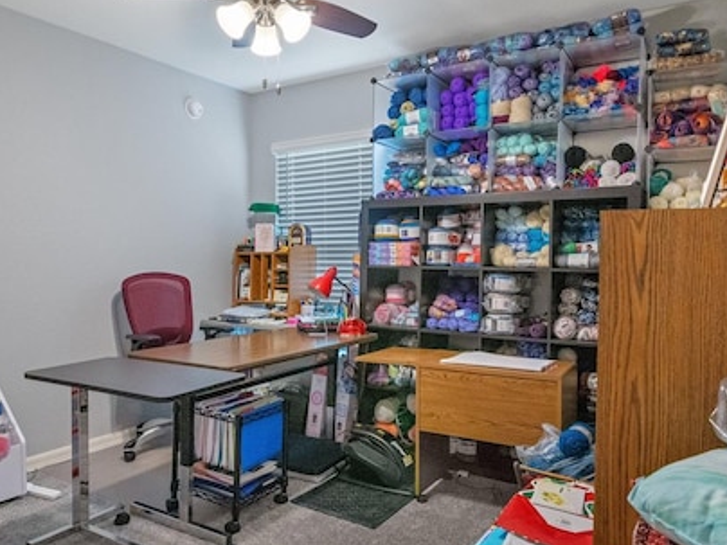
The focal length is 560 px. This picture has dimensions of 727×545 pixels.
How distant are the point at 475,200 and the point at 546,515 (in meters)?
2.16

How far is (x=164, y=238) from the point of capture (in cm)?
417

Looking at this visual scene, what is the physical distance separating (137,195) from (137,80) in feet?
2.64

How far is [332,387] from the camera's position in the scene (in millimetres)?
3856

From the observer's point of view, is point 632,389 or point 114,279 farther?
point 114,279

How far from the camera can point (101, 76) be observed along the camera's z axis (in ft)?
12.3

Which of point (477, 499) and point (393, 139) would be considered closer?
point (477, 499)

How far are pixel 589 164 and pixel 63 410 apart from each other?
11.4 ft

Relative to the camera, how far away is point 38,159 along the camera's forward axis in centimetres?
340

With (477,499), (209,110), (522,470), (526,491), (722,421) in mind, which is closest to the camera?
(722,421)

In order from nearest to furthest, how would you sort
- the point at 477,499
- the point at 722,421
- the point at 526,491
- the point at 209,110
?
the point at 722,421, the point at 526,491, the point at 477,499, the point at 209,110

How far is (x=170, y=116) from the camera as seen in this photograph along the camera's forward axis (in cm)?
421

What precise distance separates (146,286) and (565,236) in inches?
104

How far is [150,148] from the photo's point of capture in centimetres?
406

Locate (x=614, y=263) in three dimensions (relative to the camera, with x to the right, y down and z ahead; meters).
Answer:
(0.49, -0.02, 1.12)

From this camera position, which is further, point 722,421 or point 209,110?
point 209,110

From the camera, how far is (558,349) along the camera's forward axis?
10.3 feet

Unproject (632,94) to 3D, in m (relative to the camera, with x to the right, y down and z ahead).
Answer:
(1.46, -0.96, 3.10)

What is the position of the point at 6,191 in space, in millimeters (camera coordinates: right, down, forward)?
(-2064, -465, 3249)

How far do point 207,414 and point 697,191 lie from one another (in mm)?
2689

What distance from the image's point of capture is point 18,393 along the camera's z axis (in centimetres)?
328

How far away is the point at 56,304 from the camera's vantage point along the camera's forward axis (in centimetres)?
347

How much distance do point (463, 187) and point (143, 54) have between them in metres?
2.43
